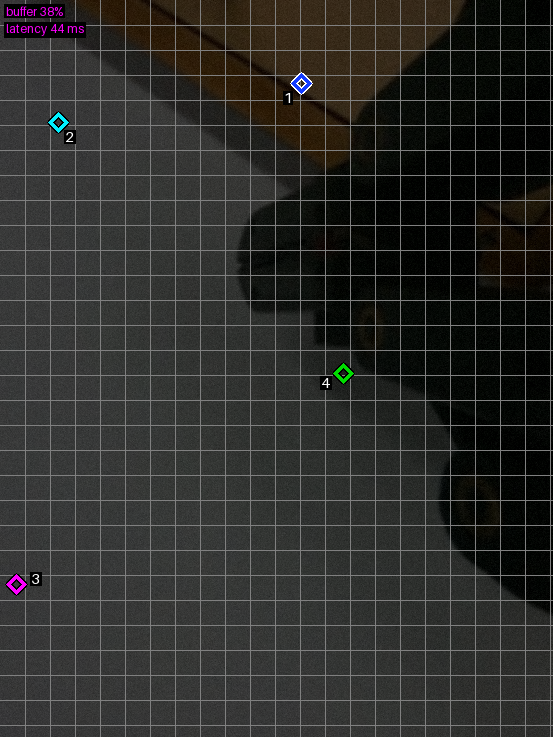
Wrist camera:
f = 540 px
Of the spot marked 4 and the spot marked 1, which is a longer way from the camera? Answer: the spot marked 4
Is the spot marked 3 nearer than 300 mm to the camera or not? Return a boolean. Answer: true
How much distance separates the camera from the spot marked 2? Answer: 156 mm
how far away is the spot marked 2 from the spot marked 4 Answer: 115 mm
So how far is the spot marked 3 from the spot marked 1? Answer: 173 mm
